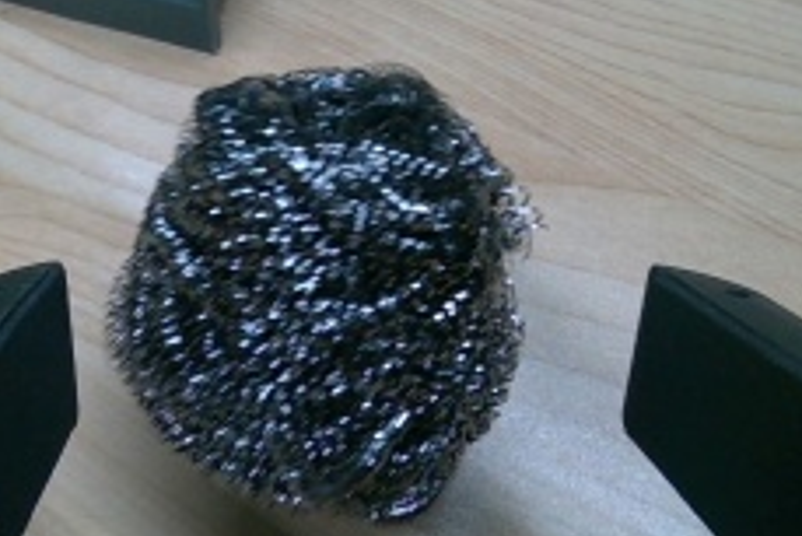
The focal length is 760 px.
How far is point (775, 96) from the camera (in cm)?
16.9
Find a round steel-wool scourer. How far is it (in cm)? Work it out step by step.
Pixel: (320, 327)
Edge pixels: (249, 493), (417, 74)
Apparent size = sqrt((417 - 249)**2 + (493 - 74)**2) = 451 px
Real size ~ 5.9 cm
Depth = focal length * real size / apparent size = 760 * 5.9 / 451 = 9.9 cm
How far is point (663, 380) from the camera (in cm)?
9.3
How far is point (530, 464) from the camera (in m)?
0.13
